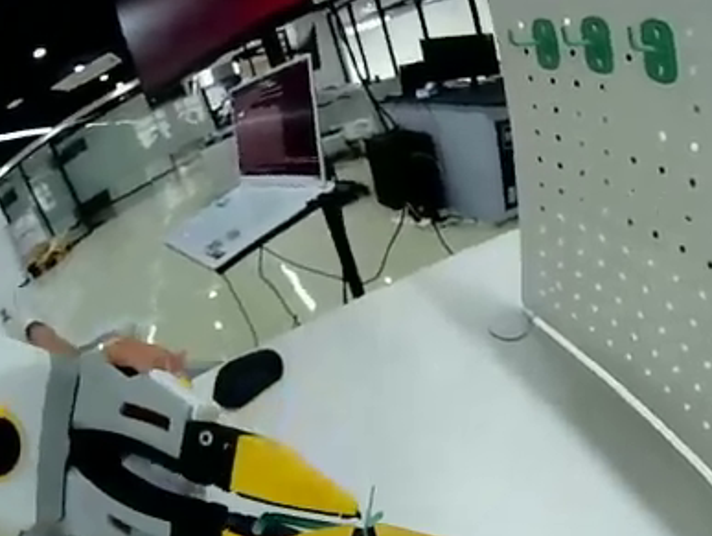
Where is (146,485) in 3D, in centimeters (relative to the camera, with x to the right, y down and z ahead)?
(-8.9, 8.5, 12.6)

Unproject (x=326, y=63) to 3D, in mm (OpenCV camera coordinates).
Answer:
(-441, -3114, 5279)

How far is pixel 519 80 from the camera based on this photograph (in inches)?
11.86

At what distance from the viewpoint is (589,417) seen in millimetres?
302

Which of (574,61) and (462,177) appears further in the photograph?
(462,177)

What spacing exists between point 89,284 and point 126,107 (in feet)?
10.666

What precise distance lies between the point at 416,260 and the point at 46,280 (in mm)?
6285

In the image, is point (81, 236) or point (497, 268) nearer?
point (497, 268)

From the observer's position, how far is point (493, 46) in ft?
8.109

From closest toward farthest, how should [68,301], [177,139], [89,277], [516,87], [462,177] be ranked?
[516,87]
[462,177]
[68,301]
[89,277]
[177,139]

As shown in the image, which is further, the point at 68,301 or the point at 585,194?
the point at 68,301

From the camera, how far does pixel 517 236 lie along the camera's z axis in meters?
0.612

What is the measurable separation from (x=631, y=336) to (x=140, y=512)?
37.6cm

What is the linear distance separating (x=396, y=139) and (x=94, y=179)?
18.670 feet

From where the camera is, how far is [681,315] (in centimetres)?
22.0

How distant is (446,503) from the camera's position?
10.78 inches

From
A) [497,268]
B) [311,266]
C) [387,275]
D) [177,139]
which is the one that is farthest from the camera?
[177,139]

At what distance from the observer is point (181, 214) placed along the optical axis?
15.780 feet

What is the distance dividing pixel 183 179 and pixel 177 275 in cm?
330.0

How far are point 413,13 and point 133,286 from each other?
4.449 metres

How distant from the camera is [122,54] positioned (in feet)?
13.653

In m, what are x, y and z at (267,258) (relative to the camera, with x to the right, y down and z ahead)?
(-0.650, -0.080, 2.841)

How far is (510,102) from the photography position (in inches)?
12.88
